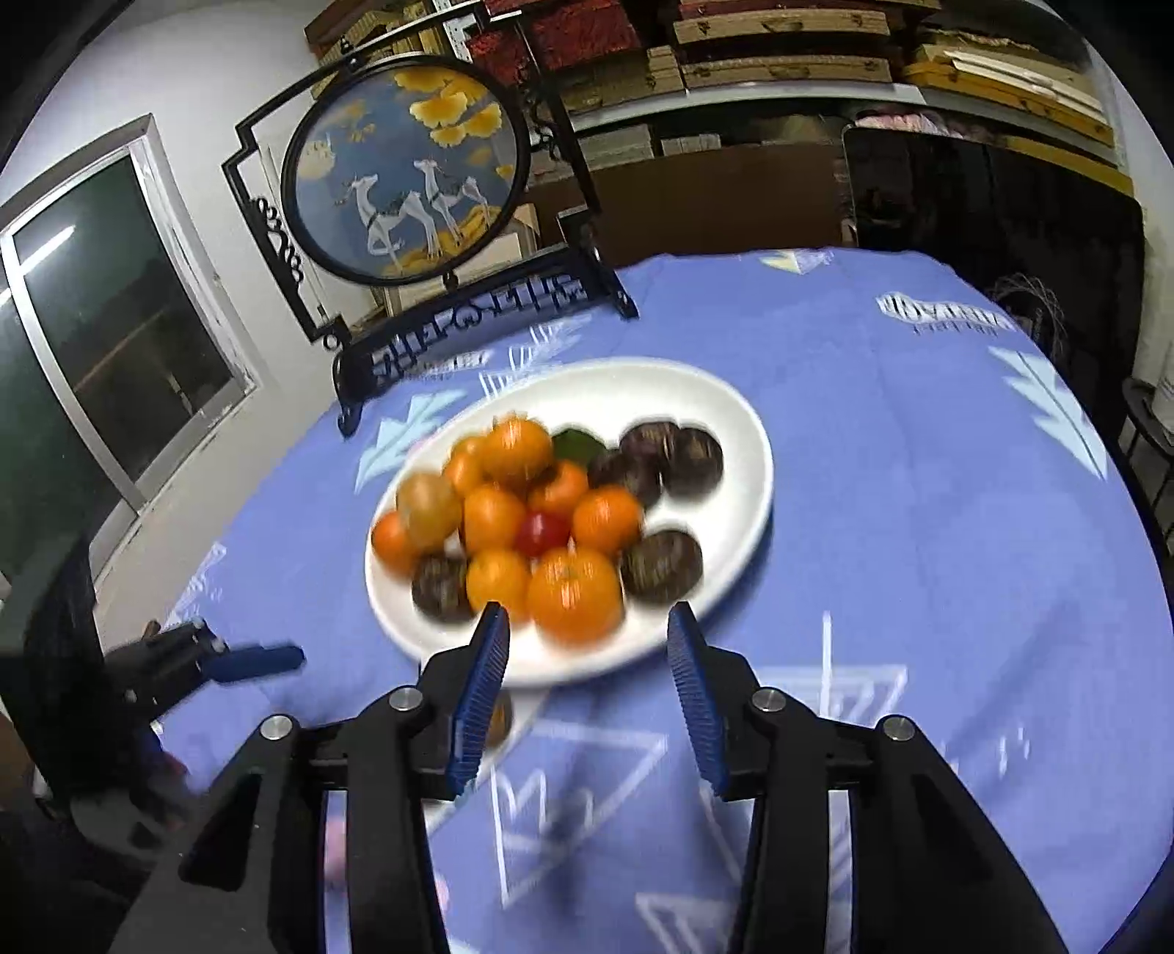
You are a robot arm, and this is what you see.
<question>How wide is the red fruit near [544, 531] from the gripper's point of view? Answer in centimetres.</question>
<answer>I'd estimate 2.6 cm.</answer>
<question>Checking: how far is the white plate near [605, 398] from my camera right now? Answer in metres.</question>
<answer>0.346 m.</answer>
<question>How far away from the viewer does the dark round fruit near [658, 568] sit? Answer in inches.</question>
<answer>It's roughly 8.1 in from the lens.</answer>
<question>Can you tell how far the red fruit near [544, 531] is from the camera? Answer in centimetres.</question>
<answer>Maybe 23.0 cm.</answer>
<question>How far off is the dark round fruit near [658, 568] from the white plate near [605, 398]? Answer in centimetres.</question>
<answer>Close to 18.0 cm.</answer>
